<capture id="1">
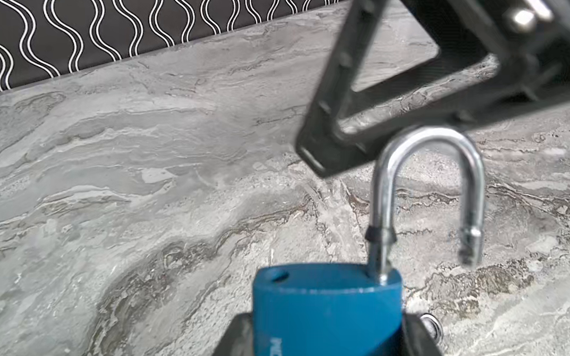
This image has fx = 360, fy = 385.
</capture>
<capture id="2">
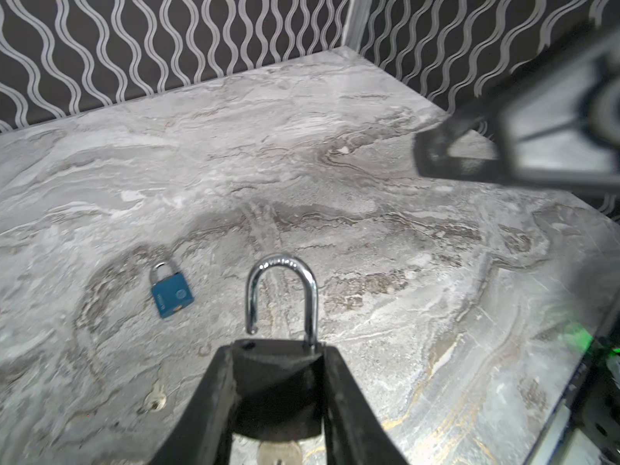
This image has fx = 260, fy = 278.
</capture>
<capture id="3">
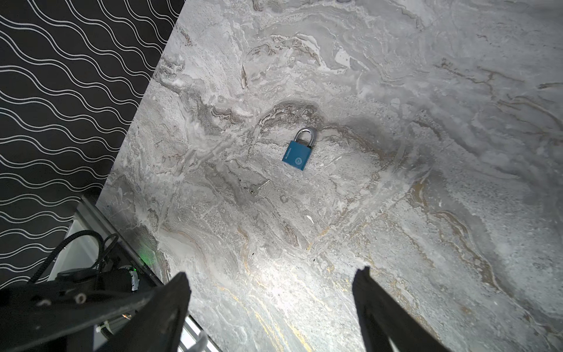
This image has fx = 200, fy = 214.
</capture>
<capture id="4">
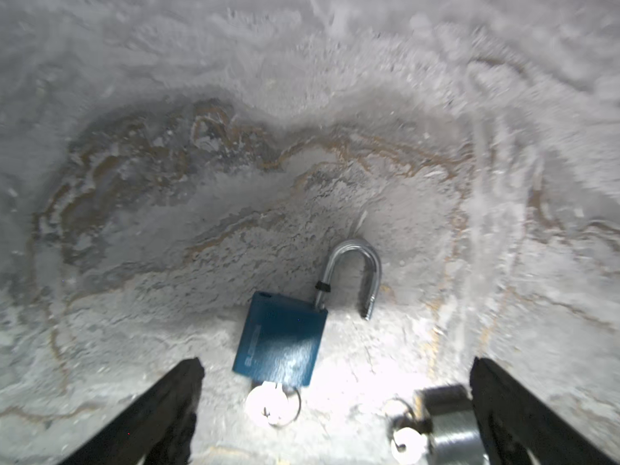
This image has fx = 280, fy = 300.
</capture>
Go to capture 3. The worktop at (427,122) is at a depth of 25.8 cm.
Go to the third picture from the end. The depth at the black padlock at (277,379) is 8.2 cm.
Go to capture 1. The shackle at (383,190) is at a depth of 8.8 cm.
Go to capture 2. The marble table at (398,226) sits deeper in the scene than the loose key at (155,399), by 16.6 cm.
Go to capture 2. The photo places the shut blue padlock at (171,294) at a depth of 27.7 cm.
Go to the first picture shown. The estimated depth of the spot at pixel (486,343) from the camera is 29.8 cm.
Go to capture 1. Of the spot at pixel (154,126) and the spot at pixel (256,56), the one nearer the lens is the spot at pixel (154,126).
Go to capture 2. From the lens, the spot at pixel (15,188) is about 31.7 cm away.
